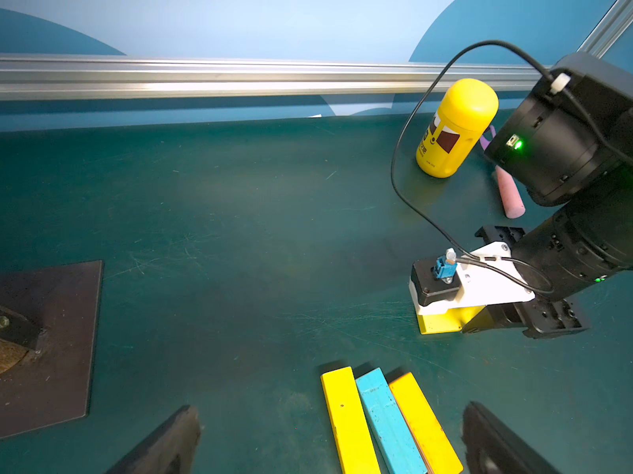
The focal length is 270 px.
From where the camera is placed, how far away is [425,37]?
0.408 metres

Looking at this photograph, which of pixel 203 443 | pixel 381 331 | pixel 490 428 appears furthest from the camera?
pixel 381 331

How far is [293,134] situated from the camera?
1.373 feet

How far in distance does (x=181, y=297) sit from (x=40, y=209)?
18.6 centimetres

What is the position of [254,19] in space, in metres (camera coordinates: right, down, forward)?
(-0.075, -0.253, 0.349)

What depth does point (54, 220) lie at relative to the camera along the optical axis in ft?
0.992

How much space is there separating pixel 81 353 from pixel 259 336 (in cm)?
15.2

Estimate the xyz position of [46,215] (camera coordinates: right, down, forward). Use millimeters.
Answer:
(-290, -21, 305)

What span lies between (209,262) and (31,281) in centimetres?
15.8

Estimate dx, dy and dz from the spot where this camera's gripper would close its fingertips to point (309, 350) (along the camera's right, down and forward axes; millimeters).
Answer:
(-12, 53, 172)

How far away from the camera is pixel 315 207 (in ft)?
1.159

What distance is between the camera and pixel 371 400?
0.776 feet

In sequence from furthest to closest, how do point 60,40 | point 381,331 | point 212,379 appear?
1. point 60,40
2. point 381,331
3. point 212,379

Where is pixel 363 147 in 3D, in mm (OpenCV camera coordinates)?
(76, -132, 425)

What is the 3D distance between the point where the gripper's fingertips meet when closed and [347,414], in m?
0.167

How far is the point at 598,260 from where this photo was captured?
163 millimetres

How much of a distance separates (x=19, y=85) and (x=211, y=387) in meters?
0.357

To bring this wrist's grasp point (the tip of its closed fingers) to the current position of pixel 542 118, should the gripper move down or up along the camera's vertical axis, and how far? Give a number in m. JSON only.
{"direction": "up", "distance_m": 0.123}

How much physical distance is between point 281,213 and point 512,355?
0.312 metres

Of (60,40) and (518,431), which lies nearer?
(518,431)

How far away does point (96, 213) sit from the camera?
1.026ft

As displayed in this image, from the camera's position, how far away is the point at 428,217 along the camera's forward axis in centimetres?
36.9

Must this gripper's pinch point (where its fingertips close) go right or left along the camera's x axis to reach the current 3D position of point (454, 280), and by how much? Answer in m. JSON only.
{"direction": "right", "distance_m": 0.099}

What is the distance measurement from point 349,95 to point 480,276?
355mm

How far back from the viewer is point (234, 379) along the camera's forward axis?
0.801ft

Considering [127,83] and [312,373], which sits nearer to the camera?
[312,373]

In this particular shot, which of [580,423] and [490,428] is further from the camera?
[580,423]
